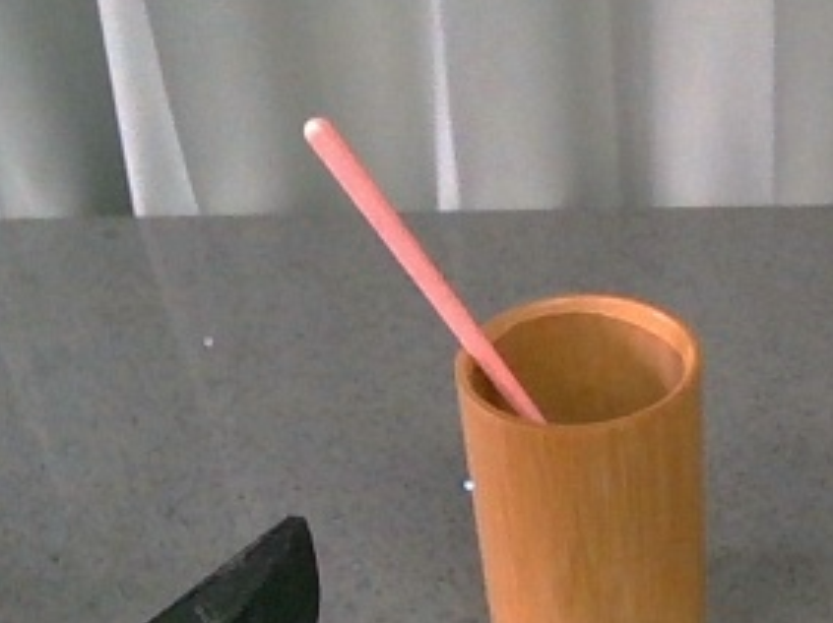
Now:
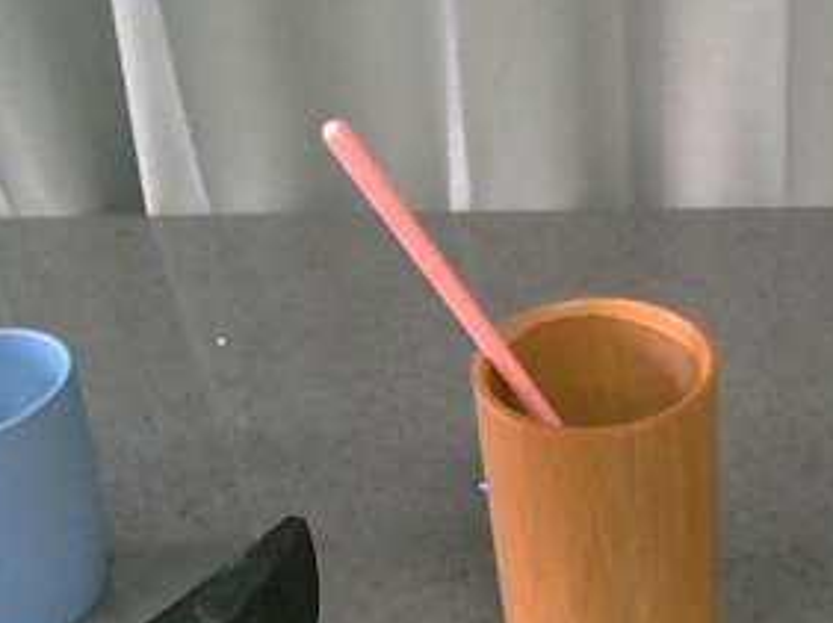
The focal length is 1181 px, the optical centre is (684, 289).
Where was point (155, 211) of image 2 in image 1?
[143, 212]
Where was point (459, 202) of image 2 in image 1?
[447, 201]
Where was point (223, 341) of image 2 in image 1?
[210, 341]
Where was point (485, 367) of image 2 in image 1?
[469, 365]
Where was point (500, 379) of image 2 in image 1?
[484, 377]
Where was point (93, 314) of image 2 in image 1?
[80, 315]
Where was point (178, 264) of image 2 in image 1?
[166, 264]
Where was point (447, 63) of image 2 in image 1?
[435, 63]
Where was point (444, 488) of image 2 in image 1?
[432, 488]
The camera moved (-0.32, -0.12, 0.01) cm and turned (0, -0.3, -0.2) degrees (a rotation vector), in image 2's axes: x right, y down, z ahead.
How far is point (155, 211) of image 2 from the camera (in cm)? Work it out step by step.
Match in image 1: (143, 212)
Lens distortion: small
Without the rotation = (143, 212) rotated by (0, 0.3, 0.2) degrees = (151, 210)
Parallax in x = 151 - 155 = -4 px, too small to triangulate
Estimated depth: about 76.1 cm
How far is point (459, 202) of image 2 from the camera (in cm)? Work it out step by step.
Match in image 1: (447, 201)
Lens distortion: small
Without the rotation = (447, 201) rotated by (0, 0.3, 0.2) degrees = (454, 200)
Parallax in x = 454 - 459 = -5 px, too small to triangulate
Estimated depth: about 77.1 cm
